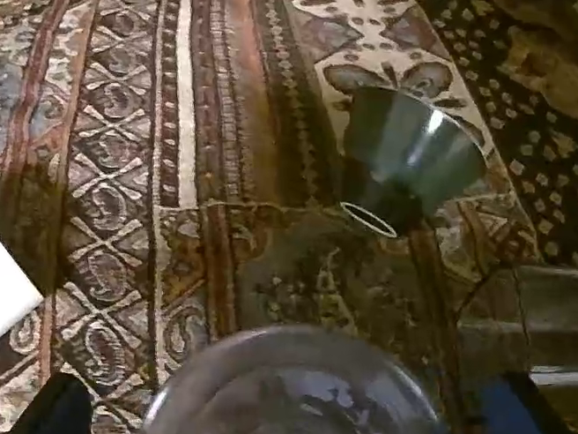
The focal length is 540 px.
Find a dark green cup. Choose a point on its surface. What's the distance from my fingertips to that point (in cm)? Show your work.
Where the fingertips would meet: at (286, 370), depth ≈ 13.1 cm
Dark green cup: at (409, 154), depth ≈ 23.9 cm
Forward = object depth - fingertip depth = 23.9 - 13.1 = 10.8 cm
Right of the fingertips ≈ 5.5 cm
Down from the fingertips ≈ -6.9 cm
Total distance = sqrt(forward^2 + right^2 + down^2) = sqrt(10.8^2 + 5.5^2 + (-6.9)^2) = 13.9 cm
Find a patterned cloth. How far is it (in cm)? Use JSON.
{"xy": [135, 99], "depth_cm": 31.0}
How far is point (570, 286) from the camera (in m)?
0.20
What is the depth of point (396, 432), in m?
0.10
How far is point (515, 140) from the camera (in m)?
0.32
